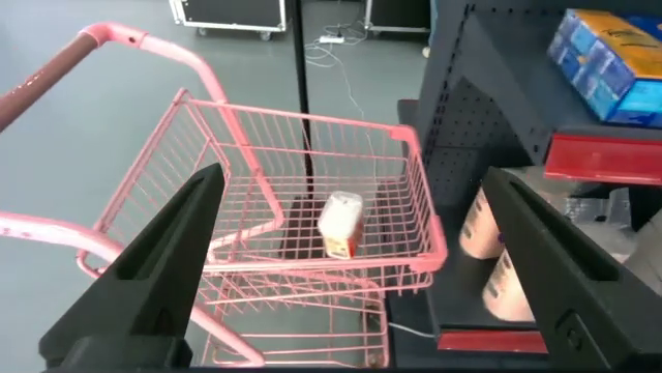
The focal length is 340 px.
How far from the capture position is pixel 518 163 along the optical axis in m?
0.696

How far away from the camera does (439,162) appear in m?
0.707

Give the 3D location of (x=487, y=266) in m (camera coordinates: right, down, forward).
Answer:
(0.313, 0.150, 0.681)

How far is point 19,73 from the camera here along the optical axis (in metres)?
2.135

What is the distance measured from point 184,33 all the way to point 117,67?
587 millimetres

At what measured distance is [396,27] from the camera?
2.332m

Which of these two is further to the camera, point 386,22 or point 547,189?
point 386,22

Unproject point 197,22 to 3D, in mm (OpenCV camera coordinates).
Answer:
(-929, -1171, 2352)

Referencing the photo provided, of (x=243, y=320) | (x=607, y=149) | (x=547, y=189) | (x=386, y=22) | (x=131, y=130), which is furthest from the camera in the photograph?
(x=386, y=22)

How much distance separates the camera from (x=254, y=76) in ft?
7.107

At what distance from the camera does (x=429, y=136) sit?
0.660m

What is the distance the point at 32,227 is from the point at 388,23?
2.410 meters

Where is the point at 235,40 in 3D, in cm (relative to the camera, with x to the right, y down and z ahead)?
(-68.8, -108.1, 244.6)

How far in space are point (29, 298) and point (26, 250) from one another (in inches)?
8.62

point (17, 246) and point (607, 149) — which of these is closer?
point (607, 149)

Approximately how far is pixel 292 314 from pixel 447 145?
2.414ft

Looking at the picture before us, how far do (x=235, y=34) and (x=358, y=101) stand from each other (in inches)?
45.64

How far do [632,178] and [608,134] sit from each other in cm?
4.6

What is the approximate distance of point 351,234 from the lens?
0.546 metres

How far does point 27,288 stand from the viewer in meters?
1.198

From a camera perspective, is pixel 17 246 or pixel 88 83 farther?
pixel 88 83

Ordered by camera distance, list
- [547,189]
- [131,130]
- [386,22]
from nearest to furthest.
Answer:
[547,189], [131,130], [386,22]

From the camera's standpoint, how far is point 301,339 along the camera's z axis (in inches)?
41.27
